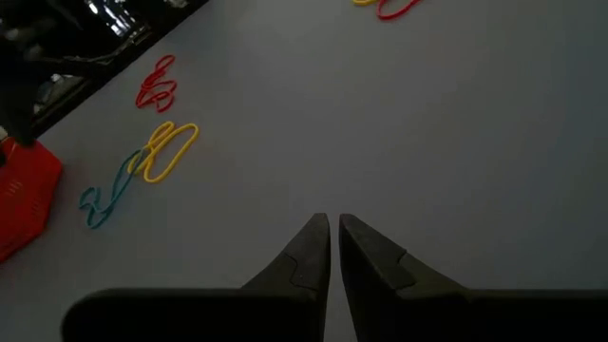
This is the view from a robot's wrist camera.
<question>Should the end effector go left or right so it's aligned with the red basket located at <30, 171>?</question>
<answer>left</answer>
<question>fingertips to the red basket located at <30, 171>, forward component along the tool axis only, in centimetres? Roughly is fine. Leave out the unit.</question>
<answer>22</answer>
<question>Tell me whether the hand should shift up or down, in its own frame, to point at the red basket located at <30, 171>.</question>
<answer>down</answer>
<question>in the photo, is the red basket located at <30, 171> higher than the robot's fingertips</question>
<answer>yes</answer>
